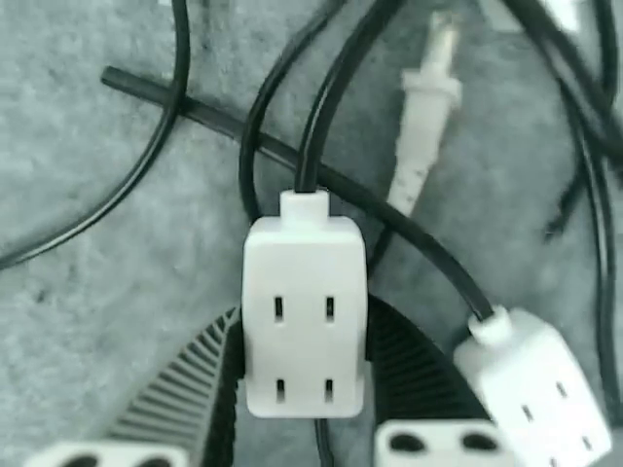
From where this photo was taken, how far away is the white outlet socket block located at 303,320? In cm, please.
About 10.4 cm.

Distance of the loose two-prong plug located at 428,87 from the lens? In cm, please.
It's about 11.0 cm away.

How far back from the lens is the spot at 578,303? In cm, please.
It's about 14.1 cm away.

